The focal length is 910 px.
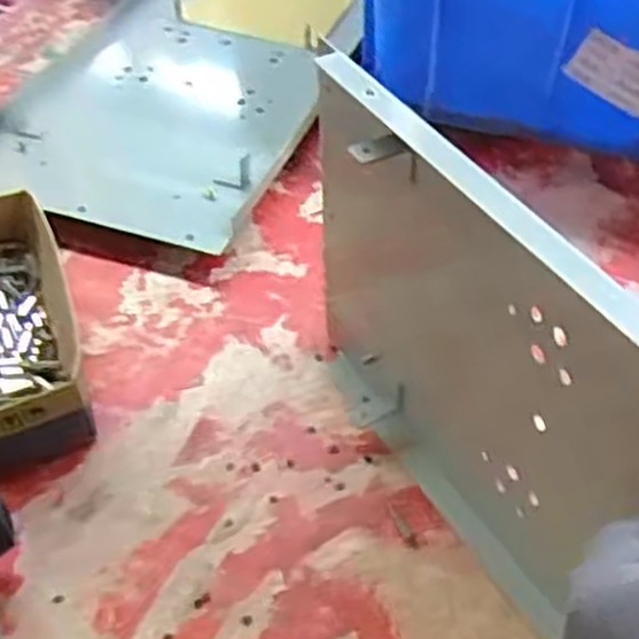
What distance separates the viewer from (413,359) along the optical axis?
1.748 ft

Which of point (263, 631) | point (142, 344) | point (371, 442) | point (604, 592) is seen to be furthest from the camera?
point (142, 344)

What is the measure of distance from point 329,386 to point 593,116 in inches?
11.15

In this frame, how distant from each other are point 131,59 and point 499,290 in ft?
1.095

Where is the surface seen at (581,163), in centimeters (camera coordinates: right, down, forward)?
(19.0, -11.3, 64.8)

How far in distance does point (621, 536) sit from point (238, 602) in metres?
0.228

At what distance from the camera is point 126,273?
57.1 centimetres

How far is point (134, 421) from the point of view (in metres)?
0.499

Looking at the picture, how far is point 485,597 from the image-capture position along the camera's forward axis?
0.427 meters

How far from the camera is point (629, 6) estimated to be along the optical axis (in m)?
0.557

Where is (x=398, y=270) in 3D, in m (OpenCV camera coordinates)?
(0.052, -0.032, 0.591)

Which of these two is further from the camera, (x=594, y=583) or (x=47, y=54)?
(x=47, y=54)

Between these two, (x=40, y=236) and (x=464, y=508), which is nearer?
(x=464, y=508)

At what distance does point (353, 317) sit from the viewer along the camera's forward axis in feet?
1.820

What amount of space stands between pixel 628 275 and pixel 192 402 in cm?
28.2

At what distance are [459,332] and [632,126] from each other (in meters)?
0.203

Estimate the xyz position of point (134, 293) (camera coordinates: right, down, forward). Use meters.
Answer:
(-0.111, -0.016, 0.562)

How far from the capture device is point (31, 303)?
21.25 inches

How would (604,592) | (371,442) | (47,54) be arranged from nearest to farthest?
(604,592)
(371,442)
(47,54)

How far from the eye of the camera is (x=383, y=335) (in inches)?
21.59

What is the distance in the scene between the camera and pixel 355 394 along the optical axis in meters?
0.507

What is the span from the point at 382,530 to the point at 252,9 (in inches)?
19.09

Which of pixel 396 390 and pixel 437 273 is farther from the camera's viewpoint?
pixel 437 273
